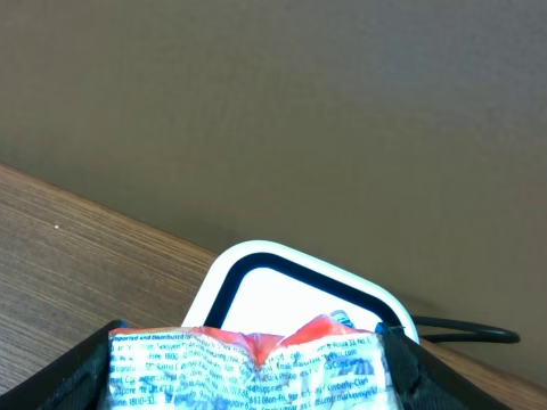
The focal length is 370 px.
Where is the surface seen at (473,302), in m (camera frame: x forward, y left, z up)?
(0.251, -0.132, -0.064)

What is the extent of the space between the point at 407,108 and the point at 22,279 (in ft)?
0.777

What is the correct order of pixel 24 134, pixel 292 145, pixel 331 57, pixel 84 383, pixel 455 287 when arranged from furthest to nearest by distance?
pixel 24 134 > pixel 455 287 > pixel 292 145 > pixel 331 57 > pixel 84 383

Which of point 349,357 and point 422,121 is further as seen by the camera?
point 422,121

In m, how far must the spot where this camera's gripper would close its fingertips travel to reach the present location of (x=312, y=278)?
0.065

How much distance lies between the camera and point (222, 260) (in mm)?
154

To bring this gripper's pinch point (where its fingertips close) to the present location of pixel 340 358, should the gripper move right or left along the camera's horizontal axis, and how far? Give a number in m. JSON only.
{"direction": "right", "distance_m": 0.020}

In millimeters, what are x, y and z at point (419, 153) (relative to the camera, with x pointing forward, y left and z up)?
(205, -79, 28)

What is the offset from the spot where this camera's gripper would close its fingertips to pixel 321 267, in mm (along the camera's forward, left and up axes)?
(64, -26, 8)

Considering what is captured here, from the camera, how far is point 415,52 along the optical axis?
0.178 meters

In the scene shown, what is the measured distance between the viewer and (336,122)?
20.7 cm

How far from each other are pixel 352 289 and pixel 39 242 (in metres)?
0.200

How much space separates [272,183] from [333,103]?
0.066m

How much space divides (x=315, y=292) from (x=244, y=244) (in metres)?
0.035

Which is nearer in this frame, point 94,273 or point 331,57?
point 331,57

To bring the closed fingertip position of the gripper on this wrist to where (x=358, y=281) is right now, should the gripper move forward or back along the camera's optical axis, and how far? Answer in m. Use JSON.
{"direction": "forward", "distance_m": 0.064}

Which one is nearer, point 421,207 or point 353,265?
point 421,207

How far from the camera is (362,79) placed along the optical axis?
0.191 metres

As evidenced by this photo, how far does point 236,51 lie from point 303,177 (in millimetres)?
83

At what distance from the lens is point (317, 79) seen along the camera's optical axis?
0.197 meters

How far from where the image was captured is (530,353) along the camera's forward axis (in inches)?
10.32

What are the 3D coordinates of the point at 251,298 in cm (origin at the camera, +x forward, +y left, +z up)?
(14.6, 0.9, -3.7)

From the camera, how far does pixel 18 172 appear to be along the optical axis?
0.270 meters

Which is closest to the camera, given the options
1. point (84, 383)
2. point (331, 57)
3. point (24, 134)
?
point (84, 383)

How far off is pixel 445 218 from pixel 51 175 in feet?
0.947

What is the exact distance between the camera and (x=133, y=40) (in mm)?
208

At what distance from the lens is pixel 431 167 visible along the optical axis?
208 millimetres
